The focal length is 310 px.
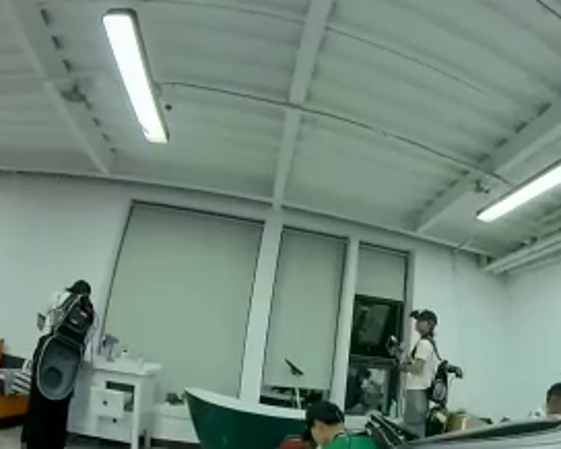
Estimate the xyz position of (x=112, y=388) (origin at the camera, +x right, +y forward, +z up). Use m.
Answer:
(-1.558, 2.481, -1.319)

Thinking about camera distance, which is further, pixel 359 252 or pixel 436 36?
pixel 359 252

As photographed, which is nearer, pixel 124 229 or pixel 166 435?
pixel 166 435

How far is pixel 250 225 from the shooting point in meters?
3.833

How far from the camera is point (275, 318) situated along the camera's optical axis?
344.8cm

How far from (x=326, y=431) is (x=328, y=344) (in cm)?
206.1

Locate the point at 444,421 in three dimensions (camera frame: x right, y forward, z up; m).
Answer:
(1.346, 2.028, -1.649)

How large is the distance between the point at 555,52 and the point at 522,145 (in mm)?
783

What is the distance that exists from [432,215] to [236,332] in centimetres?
253.6

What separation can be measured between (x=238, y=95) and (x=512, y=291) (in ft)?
13.187

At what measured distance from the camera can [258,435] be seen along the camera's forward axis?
2.198 m

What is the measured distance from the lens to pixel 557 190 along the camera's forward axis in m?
2.407

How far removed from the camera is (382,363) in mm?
3307

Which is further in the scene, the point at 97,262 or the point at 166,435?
the point at 97,262

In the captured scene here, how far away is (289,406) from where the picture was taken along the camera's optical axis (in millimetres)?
3073

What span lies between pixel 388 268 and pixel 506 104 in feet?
7.893

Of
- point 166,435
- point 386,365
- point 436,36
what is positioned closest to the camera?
point 436,36

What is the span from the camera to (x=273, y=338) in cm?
335.7

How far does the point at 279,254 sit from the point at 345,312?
1031 mm

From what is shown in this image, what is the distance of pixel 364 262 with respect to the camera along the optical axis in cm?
378.5

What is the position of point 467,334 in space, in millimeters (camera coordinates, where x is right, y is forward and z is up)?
(2361, 3320, -1341)

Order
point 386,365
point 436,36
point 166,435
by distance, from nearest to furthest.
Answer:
point 436,36, point 166,435, point 386,365

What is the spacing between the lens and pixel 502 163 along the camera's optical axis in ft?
7.319
